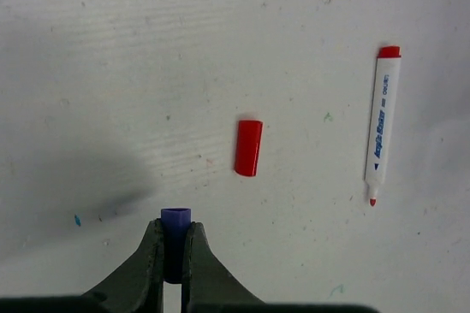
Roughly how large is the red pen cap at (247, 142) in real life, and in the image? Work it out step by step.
Actual size ≈ 3.1 cm
Edges: (245, 175), (250, 120)
Size in pixels = sqrt((250 - 245)^2 + (175 - 120)^2) = 55 px
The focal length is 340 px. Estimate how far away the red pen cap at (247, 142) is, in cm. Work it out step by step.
Distance from the camera = focal length * actual size / size in pixels = 340 * 3.1 / 55 = 19.2 cm
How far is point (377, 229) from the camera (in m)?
0.268
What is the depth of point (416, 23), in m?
0.219
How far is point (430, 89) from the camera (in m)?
0.244
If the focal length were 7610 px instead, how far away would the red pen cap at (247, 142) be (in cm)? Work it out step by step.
Distance from the camera = focal length * actual size / size in pixels = 7610 * 3.1 / 55 = 428.9 cm
